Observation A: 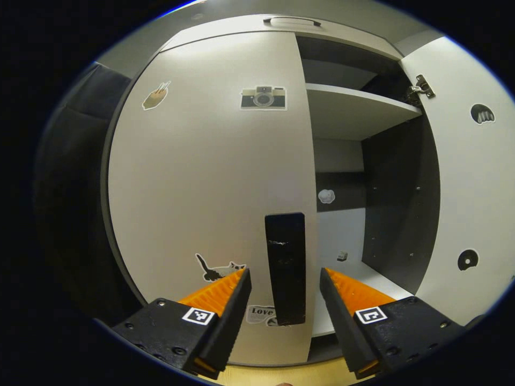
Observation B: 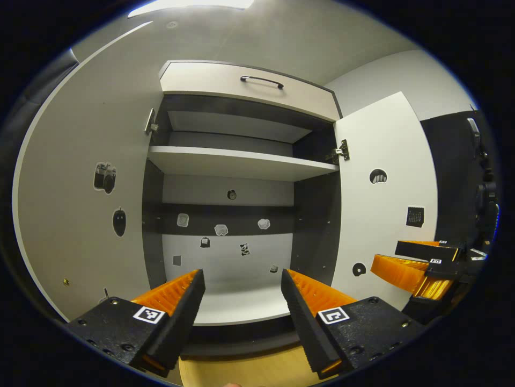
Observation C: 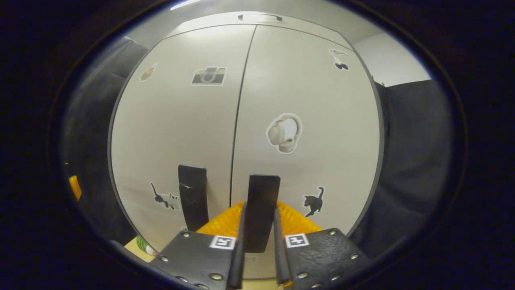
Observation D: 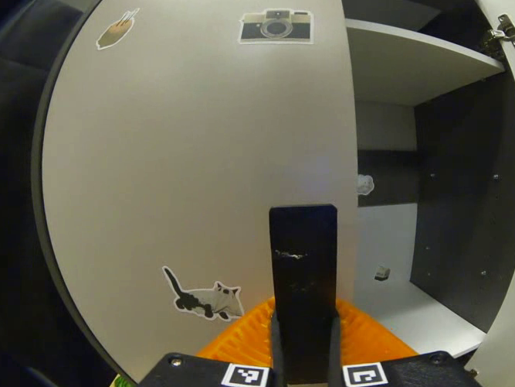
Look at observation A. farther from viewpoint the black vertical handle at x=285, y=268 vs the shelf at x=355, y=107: the shelf
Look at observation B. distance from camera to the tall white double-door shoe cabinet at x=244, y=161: 398 mm
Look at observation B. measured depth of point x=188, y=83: 312 mm
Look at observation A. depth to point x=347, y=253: 423 mm
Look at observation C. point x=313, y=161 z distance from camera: 156 mm
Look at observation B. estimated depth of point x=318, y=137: 541 mm
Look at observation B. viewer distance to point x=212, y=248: 578 mm
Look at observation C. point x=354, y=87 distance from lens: 161 mm
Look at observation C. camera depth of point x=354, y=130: 161 mm
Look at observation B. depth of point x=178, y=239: 544 mm
